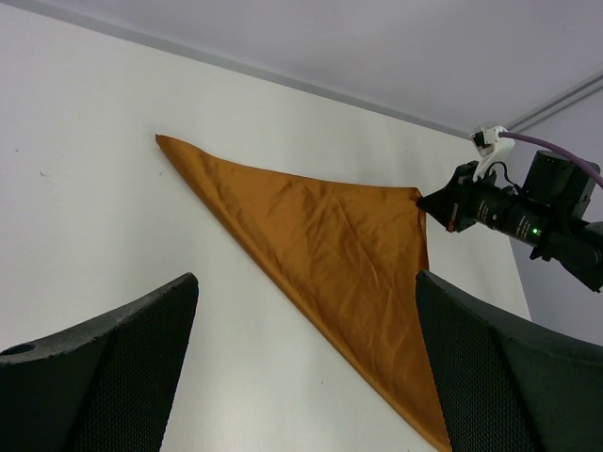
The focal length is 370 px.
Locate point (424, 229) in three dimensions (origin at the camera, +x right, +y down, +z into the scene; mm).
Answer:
(227, 1, 716)

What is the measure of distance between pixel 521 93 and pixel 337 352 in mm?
697

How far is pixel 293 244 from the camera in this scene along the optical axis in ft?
1.83

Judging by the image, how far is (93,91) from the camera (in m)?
0.48

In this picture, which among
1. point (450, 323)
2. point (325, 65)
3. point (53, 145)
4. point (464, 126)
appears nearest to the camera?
point (450, 323)

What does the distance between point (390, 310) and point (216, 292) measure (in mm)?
296

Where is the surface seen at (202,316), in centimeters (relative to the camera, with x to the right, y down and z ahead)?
(-13.0, 11.0, 46.1)

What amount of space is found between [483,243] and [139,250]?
0.70m

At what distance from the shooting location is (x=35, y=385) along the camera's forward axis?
0.203 ft

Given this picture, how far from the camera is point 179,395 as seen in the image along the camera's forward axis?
0.42 metres

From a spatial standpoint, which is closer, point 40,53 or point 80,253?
point 80,253

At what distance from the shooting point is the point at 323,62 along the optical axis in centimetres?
64.8

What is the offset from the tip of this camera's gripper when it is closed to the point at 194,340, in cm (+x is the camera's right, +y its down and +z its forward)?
(-13.4, 11.7, 29.9)

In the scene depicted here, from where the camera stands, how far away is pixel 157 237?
0.46m

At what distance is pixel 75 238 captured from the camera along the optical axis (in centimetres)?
41.7

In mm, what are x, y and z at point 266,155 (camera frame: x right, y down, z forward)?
(-64, -115, 587)

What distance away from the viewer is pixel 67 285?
15.73 inches

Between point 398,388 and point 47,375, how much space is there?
0.59 meters

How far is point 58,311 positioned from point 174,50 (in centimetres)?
40.3

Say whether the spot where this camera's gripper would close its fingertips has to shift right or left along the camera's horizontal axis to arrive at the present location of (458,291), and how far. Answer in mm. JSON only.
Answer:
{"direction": "right", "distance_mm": 50}

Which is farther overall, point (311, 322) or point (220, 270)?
point (311, 322)

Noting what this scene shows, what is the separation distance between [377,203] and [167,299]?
59.1 centimetres

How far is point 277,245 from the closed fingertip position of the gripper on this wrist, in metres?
0.40

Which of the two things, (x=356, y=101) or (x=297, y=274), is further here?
(x=356, y=101)

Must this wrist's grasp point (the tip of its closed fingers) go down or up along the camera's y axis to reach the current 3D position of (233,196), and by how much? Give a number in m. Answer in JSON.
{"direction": "up", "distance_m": 0.065}

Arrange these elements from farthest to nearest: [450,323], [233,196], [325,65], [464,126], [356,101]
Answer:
[464,126], [356,101], [325,65], [233,196], [450,323]

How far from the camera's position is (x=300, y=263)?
55.5cm
